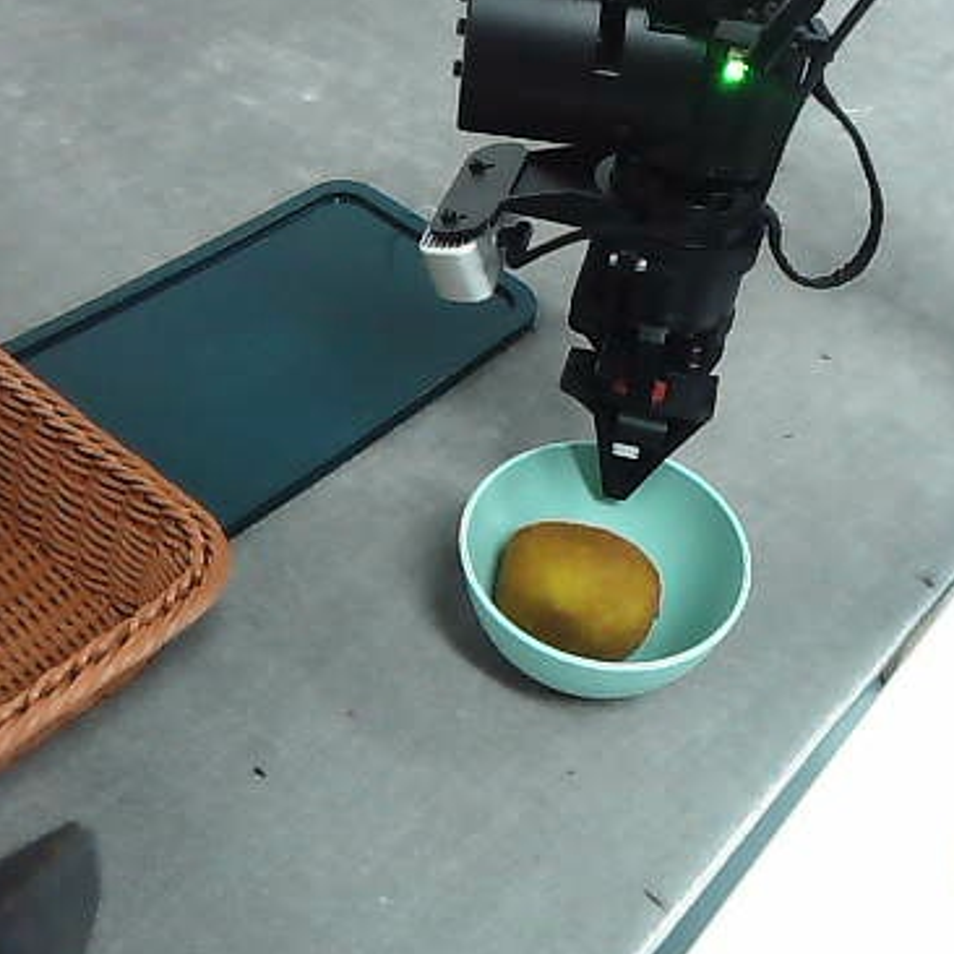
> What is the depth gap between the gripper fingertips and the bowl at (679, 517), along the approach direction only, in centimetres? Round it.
39
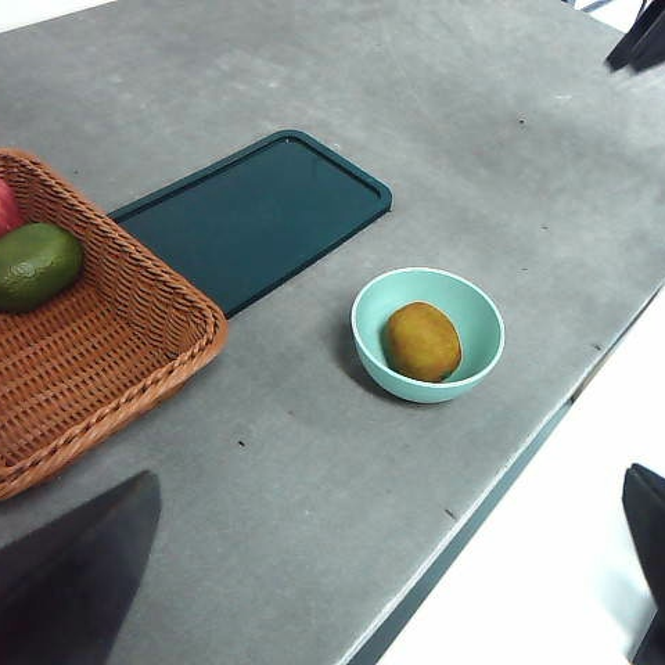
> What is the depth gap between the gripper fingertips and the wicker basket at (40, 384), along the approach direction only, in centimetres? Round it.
31
